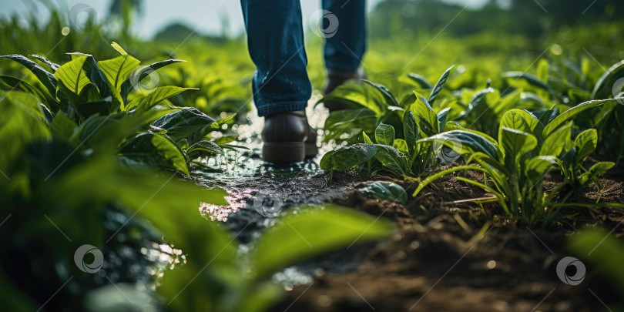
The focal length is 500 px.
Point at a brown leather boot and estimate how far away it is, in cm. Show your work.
Position in the image: (287, 138)
Edges: (262, 148), (311, 129)
Size in pixels = sqrt((311 - 262)**2 + (148 - 129)**2) = 53 px
Actual size ~ 10.7 cm
Distance = focal length * actual size / size in pixels = 500 * 10.7 / 53 = 100.9 cm
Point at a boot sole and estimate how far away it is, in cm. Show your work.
Position in the image: (283, 152)
Edges: (262, 152), (305, 151)
Size in pixels = sqrt((305 - 262)**2 + (152 - 151)**2) = 43 px
Actual size ~ 8.8 cm
Distance = focal length * actual size / size in pixels = 500 * 8.8 / 43 = 102.3 cm
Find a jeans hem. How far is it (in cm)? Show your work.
Position in the image: (280, 108)
Edges: (258, 112), (306, 104)
Size in pixels = sqrt((306 - 258)**2 + (112 - 104)**2) = 49 px
Actual size ~ 10.0 cm
Distance = focal length * actual size / size in pixels = 500 * 10.0 / 49 = 102.0 cm
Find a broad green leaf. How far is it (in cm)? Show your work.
Position in the image: (313, 236)
Edges: (252, 253), (389, 222)
Size in pixels = sqrt((389 - 252)**2 + (253 - 222)**2) = 140 px
Actual size ~ 13.5 cm
Distance = focal length * actual size / size in pixels = 500 * 13.5 / 140 = 48.2 cm
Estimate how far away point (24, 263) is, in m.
0.511
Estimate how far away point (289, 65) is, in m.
0.996
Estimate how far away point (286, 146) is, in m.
1.006
